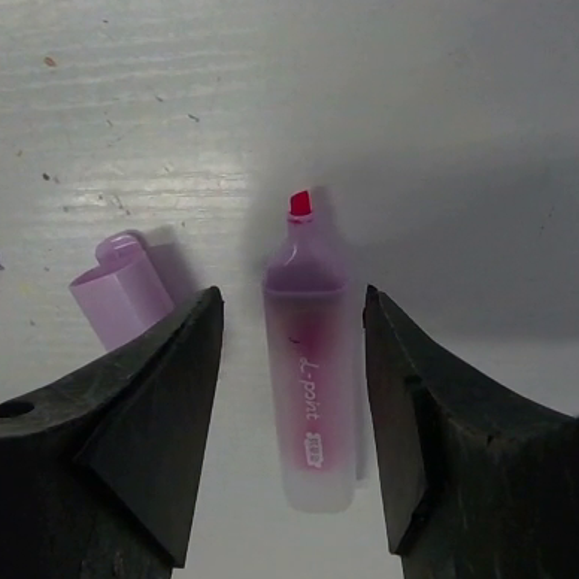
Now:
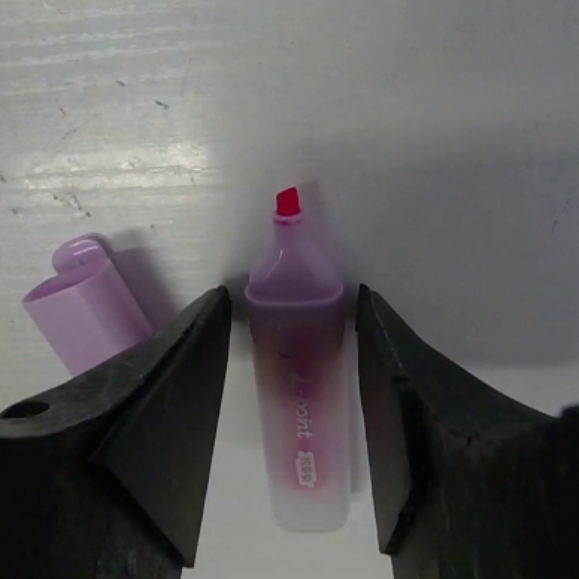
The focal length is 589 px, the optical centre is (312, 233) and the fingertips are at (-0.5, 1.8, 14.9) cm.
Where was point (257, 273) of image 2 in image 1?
[272, 266]
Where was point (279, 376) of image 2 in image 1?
[290, 361]
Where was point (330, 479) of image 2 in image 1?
[337, 460]
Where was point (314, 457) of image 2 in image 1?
[321, 438]
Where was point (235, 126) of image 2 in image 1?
[256, 137]
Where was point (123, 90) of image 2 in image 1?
[161, 105]
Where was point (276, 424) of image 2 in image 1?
[287, 406]
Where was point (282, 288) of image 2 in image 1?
[294, 280]
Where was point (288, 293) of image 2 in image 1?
[299, 284]
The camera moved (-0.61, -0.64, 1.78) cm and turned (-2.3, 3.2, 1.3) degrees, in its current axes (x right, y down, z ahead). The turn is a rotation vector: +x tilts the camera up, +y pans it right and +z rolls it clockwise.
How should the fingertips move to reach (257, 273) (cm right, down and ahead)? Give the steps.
Match in image 1: (272, 266)
Lens distortion: small
With the camera's turn undone = (272, 266) rotated by (2.3, -3.2, -1.3) degrees = (239, 244)
Parallax in y = 244 - 273 = -29 px
Pixels from centre = 244 - 233 = 11 px
Depth = (focal length · move down - pixels from centre · move ahead) / parallax = (589 · (-0.64) - 11 · 1.78) / (-29) = (-376.96 - 19.58) / (-29) = -396.54 / (-29) = 13.7 cm
Right of the camera = (x - centre x) · depth / focal length = (257 - 312) · 13.7 / 589 = -1.3 cm
Down from the camera = (y - centre y) · depth / focal length = (273 - 233) · 13.7 / 589 = 0.9 cm
From the fingertips = (right, down, depth) - fingertips = (-1.3, 0.9, 13.7) - (-0.5, 1.8, 14.9) = (-0.8, -0.9, -1.2) cm
Would the fingertips close on that exact spot? maybe
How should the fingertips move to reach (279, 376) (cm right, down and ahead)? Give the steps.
Match in image 1: (290, 361)
Lens distortion: small
With the camera's turn undone = (290, 361) rotated by (2.3, -3.2, -1.3) degrees = (260, 338)
Parallax in y = 338 - 376 = -38 px
Pixels from centre = 338 - 233 = 105 px
Depth = (focal length · move down - pixels from centre · move ahead) / parallax = (589 · (-0.64) - 105 · 1.78) / (-38) = (-376.96 - 186.9) / (-38) = -563.86 / (-38) = 14.8 cm
Right of the camera = (x - centre x) · depth / focal length = (279 - 312) · 14.8 / 589 = -0.8 cm
Down from the camera = (y - centre y) · depth / focal length = (376 - 233) · 14.8 / 589 = 3.6 cm
From the fingertips = (right, down, depth) - fingertips = (-0.8, 3.6, 14.8) - (-0.5, 1.8, 14.9) = (-0.3, 1.8, -0.1) cm
Would the fingertips close on that exact spot? maybe
